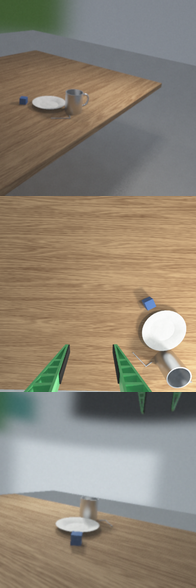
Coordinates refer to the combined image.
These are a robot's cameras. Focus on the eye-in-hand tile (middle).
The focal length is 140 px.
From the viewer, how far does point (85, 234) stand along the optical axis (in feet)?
1.391

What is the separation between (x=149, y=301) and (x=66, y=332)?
0.303 m

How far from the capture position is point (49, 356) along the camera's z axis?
516 millimetres

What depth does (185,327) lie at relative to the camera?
0.477 metres

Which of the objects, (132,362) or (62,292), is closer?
(62,292)

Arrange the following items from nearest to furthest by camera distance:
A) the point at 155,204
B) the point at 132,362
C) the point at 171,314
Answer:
the point at 155,204 < the point at 171,314 < the point at 132,362

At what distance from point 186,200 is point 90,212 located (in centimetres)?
28.0

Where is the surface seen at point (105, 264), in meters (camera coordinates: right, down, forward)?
(0.023, -0.094, 0.444)

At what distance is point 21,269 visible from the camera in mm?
445

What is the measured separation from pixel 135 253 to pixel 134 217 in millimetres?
102

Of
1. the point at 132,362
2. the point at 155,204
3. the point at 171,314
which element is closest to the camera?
the point at 155,204

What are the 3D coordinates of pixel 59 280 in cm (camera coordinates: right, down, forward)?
(-12.6, -4.3, 45.5)

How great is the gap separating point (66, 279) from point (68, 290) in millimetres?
35

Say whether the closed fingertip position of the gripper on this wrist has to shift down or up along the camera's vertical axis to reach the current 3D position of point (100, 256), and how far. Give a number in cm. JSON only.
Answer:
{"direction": "up", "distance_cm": 17.6}

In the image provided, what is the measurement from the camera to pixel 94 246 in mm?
432

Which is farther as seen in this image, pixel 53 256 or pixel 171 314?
pixel 171 314

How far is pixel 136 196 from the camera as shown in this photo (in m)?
0.402

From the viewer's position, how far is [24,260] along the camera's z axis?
439mm

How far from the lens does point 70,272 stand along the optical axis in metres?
0.449

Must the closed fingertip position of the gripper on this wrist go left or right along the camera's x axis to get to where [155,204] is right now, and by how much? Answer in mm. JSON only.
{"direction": "right", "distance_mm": 174}

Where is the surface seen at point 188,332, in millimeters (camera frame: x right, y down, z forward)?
(322, 138, 499)

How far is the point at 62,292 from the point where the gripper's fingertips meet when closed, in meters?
0.337

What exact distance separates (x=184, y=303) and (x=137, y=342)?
8.28 inches

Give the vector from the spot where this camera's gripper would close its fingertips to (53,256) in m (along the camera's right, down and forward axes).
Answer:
(-0.132, -0.175, 0.287)

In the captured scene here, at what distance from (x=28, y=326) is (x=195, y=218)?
0.634m

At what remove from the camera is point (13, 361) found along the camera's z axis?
0.520 metres
